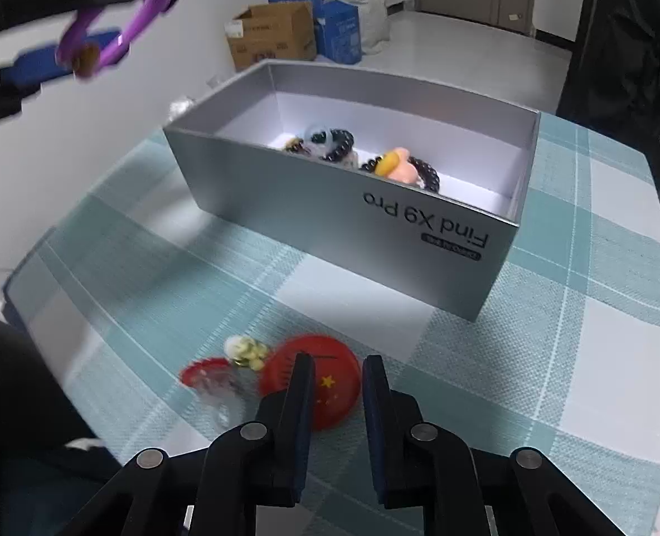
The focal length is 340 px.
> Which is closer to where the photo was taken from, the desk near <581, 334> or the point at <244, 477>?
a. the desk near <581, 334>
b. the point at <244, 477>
b
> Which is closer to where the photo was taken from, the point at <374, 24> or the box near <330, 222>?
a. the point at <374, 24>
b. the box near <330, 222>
b
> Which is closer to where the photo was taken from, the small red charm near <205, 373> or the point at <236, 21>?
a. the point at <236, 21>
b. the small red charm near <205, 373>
b
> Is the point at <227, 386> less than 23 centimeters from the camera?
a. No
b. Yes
b
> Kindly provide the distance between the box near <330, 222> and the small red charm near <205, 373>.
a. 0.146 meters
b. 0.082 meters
b
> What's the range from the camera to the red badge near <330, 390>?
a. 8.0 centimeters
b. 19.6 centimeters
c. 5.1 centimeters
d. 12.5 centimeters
d
